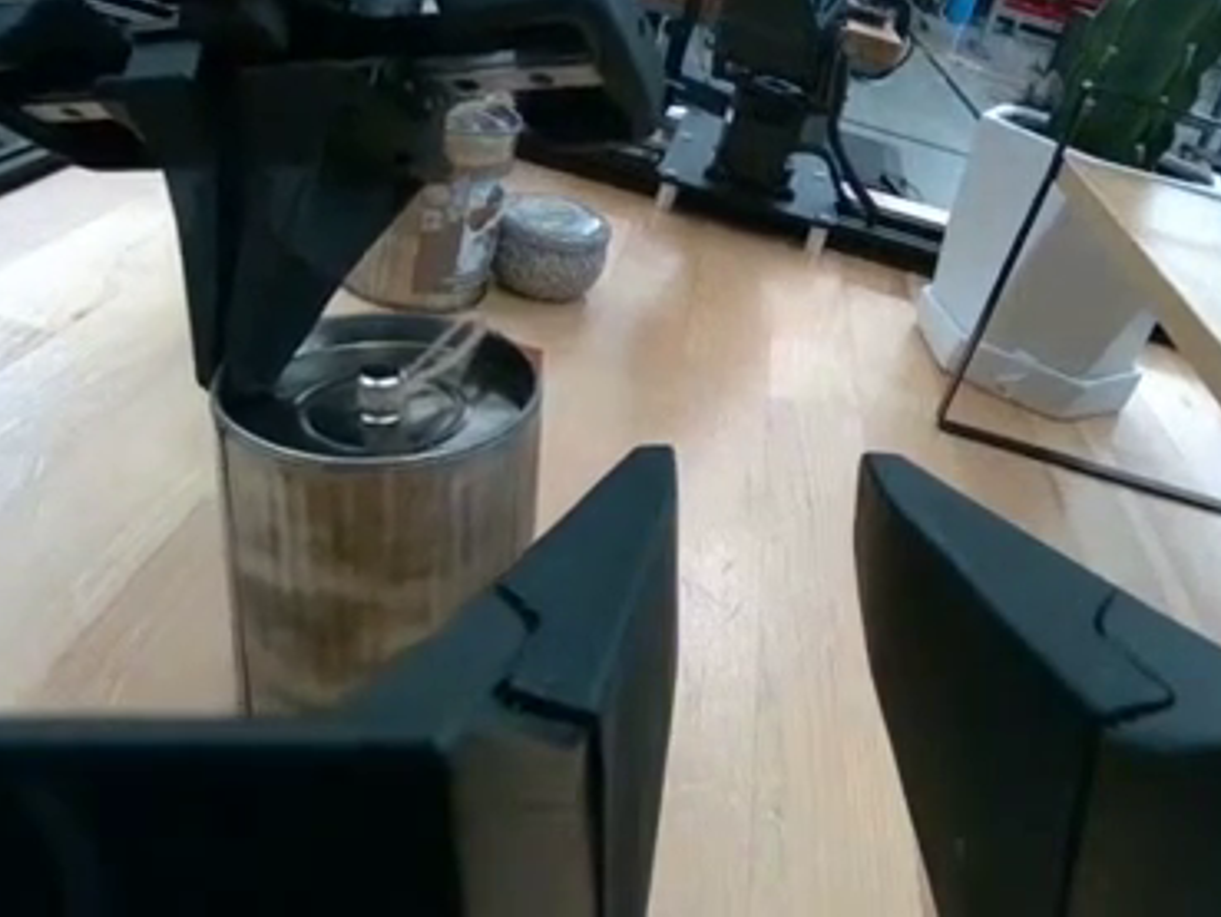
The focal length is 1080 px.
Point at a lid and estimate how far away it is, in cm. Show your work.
Location: (355, 408)
Edge pixels: (272, 387), (537, 387)
Apparent span = 537 - 272 = 265 px
Actual span ≈ 6.1 cm
Depth = focal length * actual span / apparent span = 1080 * 6.1 / 265 = 24.9 cm
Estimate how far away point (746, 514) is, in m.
0.42
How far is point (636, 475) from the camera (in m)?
0.10
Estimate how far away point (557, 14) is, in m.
0.24
